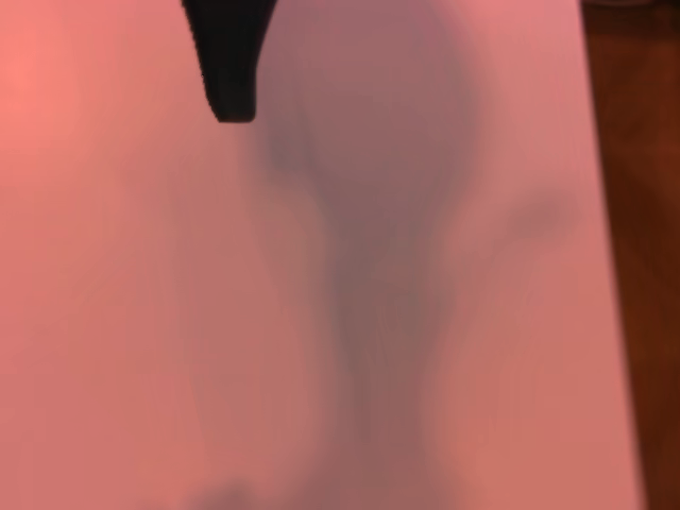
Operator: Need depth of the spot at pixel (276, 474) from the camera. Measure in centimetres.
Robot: around 25.0 cm
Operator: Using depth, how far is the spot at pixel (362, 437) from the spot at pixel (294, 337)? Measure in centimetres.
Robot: around 5.8 cm
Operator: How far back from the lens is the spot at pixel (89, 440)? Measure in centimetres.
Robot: around 23.9 cm
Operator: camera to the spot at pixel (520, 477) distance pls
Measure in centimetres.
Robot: around 27.0 cm
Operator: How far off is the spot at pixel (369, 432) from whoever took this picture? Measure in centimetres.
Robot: around 26.3 cm
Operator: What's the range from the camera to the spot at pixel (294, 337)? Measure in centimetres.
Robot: around 27.0 cm
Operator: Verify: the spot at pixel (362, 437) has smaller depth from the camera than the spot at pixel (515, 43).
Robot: yes
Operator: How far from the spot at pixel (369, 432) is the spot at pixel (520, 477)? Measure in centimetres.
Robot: around 7.8 cm
